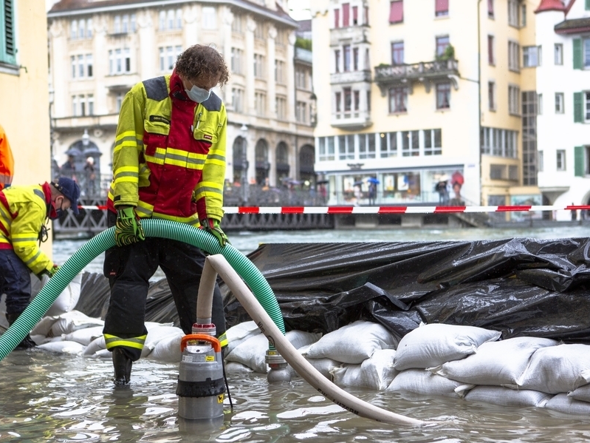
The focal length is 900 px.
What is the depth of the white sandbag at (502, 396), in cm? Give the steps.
Edge pixels: (468, 391), (546, 400)
Actual span ≈ 33.8 cm
Span in pixels = √((546 − 468)² + (400 − 391)²) = 79 px
Distance from the camera = focal length × actual span / span in pixels = 900 × 33.8 / 79 = 385.1 cm
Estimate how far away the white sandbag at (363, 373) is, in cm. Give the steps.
Edge pixels: (332, 381), (398, 371)
Actual span ≈ 32.4 cm
Span in pixels = √((398 − 332)² + (381 − 371)²) = 67 px
Distance from the camera = focal length × actual span / span in pixels = 900 × 32.4 / 67 = 435.2 cm
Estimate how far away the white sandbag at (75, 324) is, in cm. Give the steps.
Edge pixels: (47, 334), (103, 321)
Actual span ≈ 40.3 cm
Span in pixels = √((103 − 47)² + (334 − 321)²) = 57 px
Distance from the camera = focal length × actual span / span in pixels = 900 × 40.3 / 57 = 636.3 cm
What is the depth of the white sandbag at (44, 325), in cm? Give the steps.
Edge pixels: (30, 334), (59, 316)
Actual span ≈ 24.3 cm
Span in pixels = √((59 − 30)² + (334 − 316)²) = 34 px
Distance from the camera = focal length × actual span / span in pixels = 900 × 24.3 / 34 = 643.2 cm
